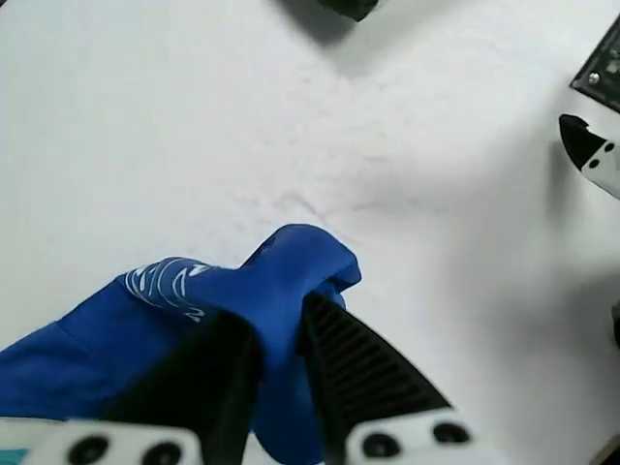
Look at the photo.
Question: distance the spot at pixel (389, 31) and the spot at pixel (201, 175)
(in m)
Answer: Approximately 0.162 meters

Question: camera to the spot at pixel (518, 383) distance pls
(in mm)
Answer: Approximately 284 millimeters

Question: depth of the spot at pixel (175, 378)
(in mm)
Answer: Approximately 92 millimeters

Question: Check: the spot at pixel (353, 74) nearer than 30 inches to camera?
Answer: Yes

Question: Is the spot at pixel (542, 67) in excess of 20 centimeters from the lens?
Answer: Yes

